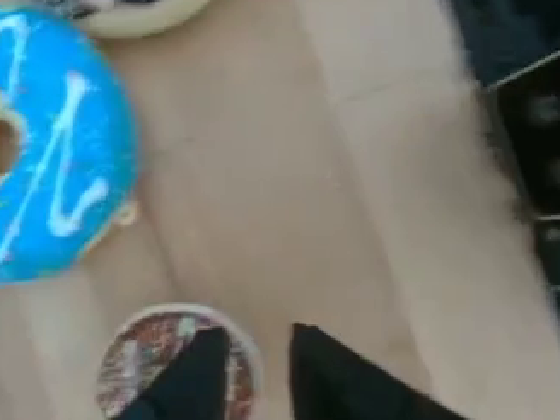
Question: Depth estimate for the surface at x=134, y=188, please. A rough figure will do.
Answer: Looks like 8 inches.

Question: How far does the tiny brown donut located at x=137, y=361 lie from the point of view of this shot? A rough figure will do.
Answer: Around 7 inches.

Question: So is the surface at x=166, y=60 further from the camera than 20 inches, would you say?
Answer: no

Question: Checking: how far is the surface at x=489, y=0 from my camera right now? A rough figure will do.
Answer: The depth is 9 inches.

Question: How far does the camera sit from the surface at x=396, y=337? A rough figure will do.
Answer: The depth is 8 inches.

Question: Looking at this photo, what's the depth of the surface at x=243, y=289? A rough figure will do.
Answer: 8 inches from the camera.

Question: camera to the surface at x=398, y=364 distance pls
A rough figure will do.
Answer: Estimated at 8 inches.

